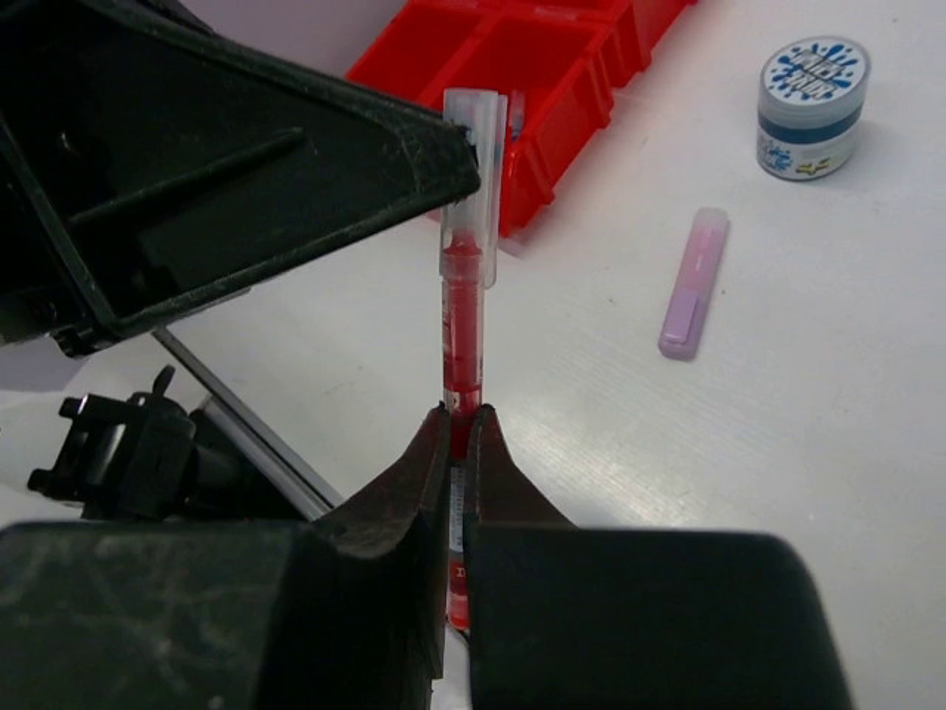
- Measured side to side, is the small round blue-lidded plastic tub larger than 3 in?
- no
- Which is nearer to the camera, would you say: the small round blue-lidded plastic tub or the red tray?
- the small round blue-lidded plastic tub
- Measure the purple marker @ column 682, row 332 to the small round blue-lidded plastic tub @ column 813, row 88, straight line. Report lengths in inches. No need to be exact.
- 7 in
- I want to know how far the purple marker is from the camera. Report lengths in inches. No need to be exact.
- 15 in
